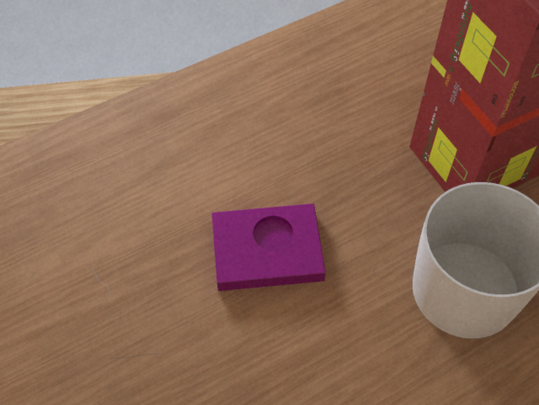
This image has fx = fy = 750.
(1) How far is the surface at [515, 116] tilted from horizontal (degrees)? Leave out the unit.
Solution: 90
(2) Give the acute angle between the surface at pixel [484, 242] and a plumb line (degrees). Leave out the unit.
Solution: 5
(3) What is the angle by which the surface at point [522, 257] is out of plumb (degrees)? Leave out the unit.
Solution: 4
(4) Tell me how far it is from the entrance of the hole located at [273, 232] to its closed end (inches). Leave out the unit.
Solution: 0.2
